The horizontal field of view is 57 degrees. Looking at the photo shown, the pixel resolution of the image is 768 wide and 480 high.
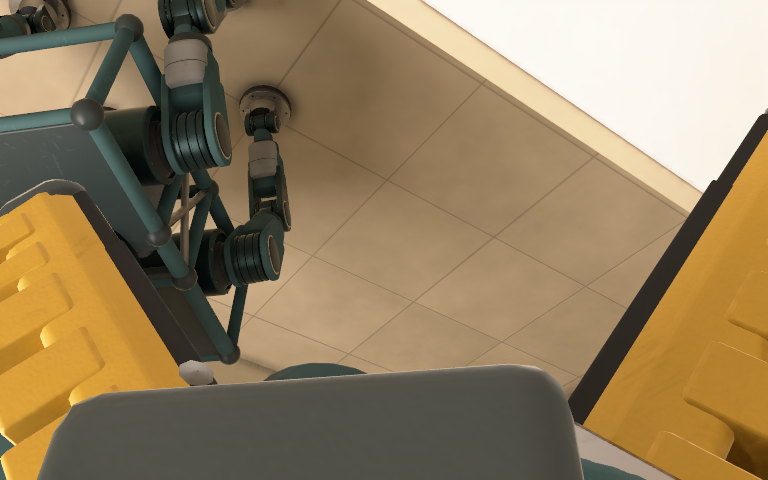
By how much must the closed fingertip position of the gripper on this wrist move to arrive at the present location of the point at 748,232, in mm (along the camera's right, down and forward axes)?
(42, 6, -38)

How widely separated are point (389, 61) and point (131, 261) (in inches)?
47.23

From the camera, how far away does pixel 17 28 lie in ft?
3.575

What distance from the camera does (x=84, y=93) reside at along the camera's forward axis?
1327 millimetres

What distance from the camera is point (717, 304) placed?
3.36 inches

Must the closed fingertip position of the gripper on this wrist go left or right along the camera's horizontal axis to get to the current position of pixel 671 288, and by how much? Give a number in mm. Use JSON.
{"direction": "right", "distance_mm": 32}

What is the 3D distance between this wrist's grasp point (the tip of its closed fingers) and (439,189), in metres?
1.375

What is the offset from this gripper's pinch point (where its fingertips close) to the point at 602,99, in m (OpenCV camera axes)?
(0.122, -0.074, 0.279)

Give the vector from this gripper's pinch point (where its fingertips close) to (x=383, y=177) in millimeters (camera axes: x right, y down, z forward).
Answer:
(-6, -123, 1344)

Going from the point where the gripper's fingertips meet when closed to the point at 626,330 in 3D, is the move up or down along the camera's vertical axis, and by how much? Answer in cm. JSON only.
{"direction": "down", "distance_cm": 1.8}

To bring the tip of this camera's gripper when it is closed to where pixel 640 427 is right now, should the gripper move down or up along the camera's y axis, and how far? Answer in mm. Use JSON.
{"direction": "down", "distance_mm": 27}

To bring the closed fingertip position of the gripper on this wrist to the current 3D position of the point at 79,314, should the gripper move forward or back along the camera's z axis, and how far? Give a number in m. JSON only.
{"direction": "back", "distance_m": 0.029}

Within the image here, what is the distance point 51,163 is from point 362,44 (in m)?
0.617

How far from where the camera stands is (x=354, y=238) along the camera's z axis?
161.5 centimetres

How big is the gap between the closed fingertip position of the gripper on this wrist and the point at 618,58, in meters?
0.301

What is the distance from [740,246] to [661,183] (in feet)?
1.287

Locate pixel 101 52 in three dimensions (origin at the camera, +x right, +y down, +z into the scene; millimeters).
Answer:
(-505, -335, 1260)

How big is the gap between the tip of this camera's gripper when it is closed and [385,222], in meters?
1.445

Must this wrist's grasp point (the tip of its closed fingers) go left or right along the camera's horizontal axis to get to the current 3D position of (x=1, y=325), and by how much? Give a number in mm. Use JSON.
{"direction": "left", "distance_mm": 60}

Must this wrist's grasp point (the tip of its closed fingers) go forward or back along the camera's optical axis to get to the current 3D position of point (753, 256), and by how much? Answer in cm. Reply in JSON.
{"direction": "back", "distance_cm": 4.1}
